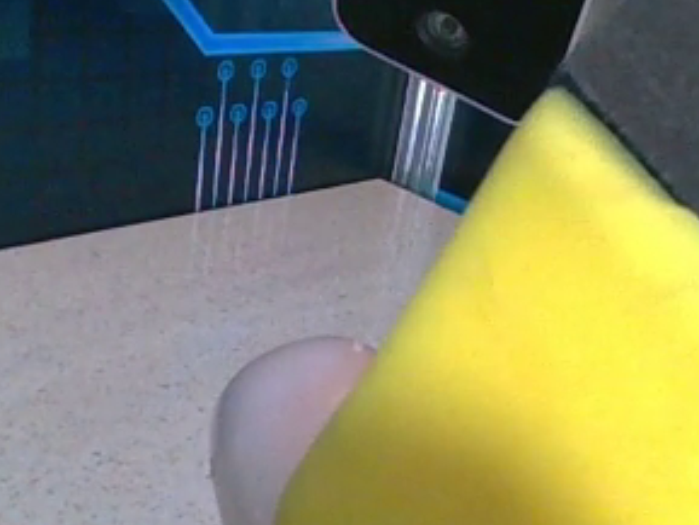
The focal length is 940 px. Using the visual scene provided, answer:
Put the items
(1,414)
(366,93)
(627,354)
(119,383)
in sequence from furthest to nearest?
(366,93) → (119,383) → (1,414) → (627,354)

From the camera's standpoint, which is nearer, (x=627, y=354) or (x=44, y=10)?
(x=627, y=354)

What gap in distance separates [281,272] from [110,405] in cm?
23.0

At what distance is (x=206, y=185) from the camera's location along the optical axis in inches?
33.06

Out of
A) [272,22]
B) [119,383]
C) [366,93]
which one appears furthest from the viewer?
[366,93]

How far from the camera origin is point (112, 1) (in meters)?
0.707

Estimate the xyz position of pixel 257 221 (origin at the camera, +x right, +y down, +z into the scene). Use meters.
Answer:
(-0.081, -0.037, 0.844)

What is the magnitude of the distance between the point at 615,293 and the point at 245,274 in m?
0.689

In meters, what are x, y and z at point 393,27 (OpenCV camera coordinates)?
(0.007, -0.039, 0.155)

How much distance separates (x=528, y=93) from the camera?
14.8 cm

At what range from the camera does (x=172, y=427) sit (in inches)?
21.11

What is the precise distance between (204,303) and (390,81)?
0.386 metres

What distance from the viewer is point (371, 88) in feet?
3.112

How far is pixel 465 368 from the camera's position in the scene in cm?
6.1

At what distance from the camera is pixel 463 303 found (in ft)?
0.201

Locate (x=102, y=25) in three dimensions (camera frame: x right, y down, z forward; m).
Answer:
(-0.184, -0.177, 0.708)

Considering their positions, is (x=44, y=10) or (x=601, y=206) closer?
(x=601, y=206)

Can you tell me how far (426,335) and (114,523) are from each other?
0.428m

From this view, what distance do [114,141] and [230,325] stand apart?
20.1 centimetres

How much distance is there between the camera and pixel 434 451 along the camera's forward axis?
0.203 ft

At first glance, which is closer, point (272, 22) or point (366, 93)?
point (272, 22)

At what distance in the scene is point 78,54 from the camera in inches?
27.60

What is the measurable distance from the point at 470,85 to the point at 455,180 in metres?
0.867
